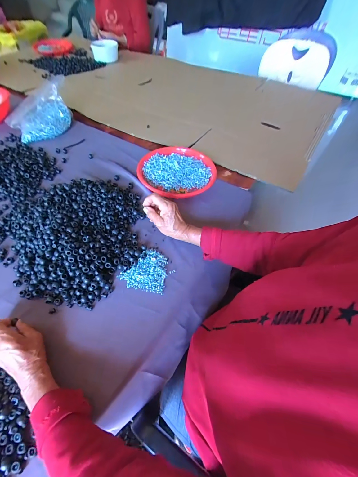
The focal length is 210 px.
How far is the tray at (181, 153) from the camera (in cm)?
67.7
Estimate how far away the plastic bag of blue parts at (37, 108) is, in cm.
76.6
